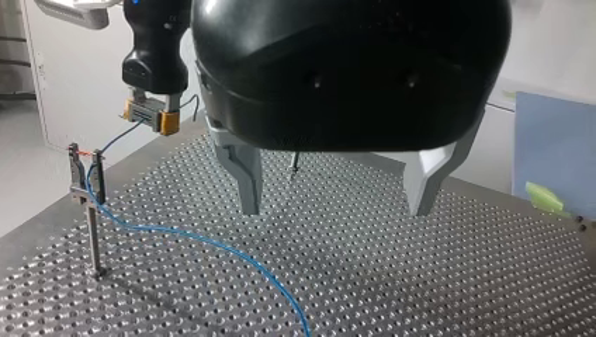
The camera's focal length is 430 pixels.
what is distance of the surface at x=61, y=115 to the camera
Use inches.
about 70.6 inches
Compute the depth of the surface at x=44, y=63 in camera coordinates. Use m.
about 1.686 metres
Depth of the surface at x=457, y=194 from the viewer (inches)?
about 32.0 inches
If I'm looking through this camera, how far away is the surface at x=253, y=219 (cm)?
about 63.8 centimetres
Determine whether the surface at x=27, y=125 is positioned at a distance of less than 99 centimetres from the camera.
no
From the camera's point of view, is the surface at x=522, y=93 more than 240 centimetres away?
no
